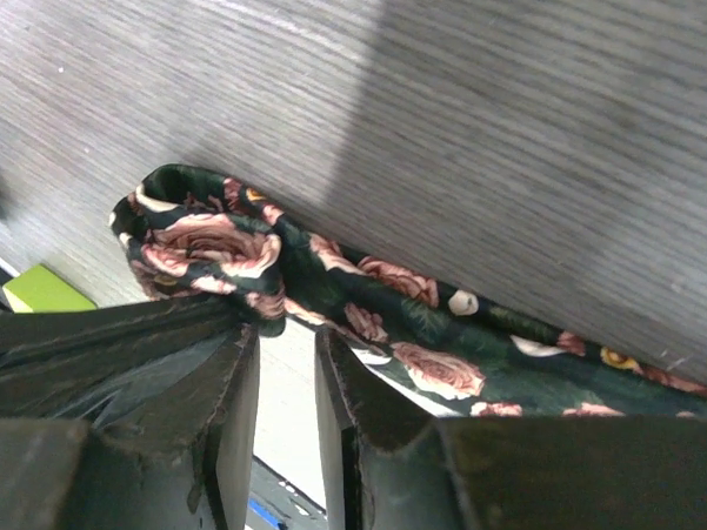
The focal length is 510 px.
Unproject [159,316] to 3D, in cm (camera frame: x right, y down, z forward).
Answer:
(-5.2, 1.4, 13.1)

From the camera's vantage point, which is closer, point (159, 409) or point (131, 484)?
point (131, 484)

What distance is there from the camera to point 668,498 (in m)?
0.033

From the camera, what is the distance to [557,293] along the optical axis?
11.2cm

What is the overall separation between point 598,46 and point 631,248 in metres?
0.037

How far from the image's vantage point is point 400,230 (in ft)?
0.407

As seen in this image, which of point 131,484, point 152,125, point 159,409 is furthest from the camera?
point 152,125

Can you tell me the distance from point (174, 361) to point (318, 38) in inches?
3.39

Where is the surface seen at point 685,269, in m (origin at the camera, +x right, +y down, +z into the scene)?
(0.058, 0.001, 0.096)

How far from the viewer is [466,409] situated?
135mm

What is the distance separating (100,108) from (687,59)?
154 millimetres

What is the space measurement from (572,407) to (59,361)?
0.376 feet

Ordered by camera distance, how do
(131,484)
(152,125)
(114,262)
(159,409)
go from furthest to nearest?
(114,262) → (152,125) → (159,409) → (131,484)

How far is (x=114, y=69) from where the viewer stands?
0.468 feet

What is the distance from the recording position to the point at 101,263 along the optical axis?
0.229 m

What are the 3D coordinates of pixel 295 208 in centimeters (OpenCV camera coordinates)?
(-1.6, -1.5, 13.8)

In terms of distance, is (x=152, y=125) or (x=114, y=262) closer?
(x=152, y=125)

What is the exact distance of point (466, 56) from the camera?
9.3cm

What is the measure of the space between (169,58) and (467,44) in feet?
0.260

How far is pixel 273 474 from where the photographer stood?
0.879ft

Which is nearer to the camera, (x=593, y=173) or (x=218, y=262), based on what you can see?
(x=593, y=173)

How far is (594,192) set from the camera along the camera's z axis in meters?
0.096
